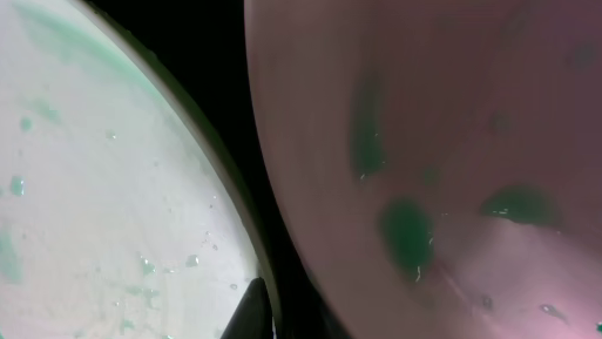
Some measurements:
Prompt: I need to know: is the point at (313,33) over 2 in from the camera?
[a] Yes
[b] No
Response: a

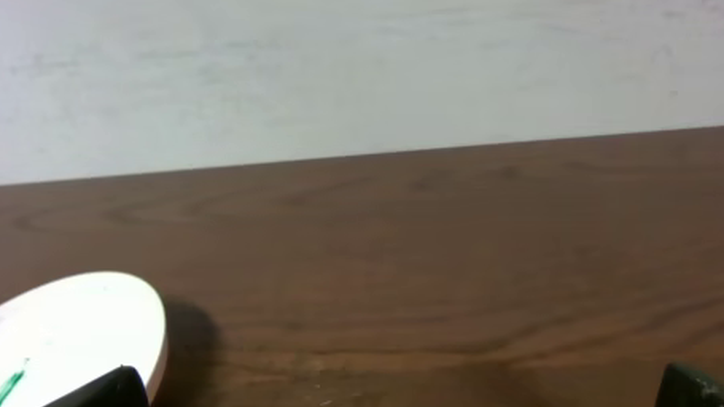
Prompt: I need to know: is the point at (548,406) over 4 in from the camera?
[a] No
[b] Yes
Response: b

